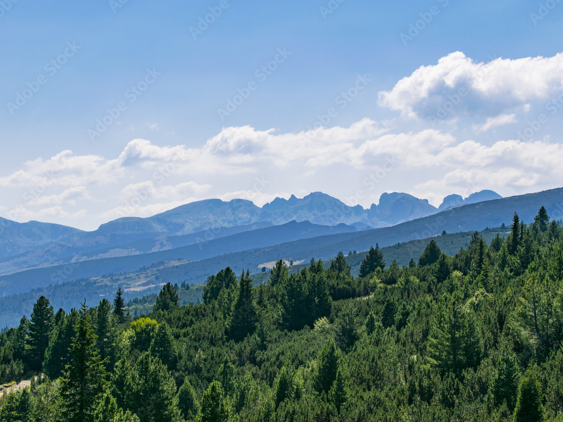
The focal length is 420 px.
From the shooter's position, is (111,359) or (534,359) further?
(111,359)

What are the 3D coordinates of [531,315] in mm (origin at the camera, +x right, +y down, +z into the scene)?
(26619, 11109, 44076)

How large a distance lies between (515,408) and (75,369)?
34.9 metres

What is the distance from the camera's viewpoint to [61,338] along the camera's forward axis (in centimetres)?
7375

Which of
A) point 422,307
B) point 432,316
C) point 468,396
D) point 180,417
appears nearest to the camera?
point 468,396

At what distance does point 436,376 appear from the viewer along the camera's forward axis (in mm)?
42844

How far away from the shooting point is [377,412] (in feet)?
127

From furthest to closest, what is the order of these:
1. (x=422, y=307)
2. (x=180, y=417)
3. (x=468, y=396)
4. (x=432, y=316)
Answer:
1. (x=422, y=307)
2. (x=432, y=316)
3. (x=180, y=417)
4. (x=468, y=396)

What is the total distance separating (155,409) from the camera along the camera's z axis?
1713 inches

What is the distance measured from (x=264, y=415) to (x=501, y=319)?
31.5 m

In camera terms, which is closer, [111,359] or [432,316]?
[432,316]

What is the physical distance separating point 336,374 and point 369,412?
6.64 m

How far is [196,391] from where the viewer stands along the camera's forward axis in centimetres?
6280

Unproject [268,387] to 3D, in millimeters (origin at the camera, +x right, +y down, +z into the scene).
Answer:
(-1686, 23837, 56711)

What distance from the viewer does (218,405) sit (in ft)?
121

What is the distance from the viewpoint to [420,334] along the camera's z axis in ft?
185

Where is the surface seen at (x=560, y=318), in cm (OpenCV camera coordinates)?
(2932, 1132, 4352)

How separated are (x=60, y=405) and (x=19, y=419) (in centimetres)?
2016

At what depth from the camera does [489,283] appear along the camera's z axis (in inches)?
2902

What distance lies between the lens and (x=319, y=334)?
7868 centimetres

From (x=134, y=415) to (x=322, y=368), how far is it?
2004 cm

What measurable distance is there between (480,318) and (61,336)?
6759 centimetres

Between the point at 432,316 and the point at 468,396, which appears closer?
the point at 468,396
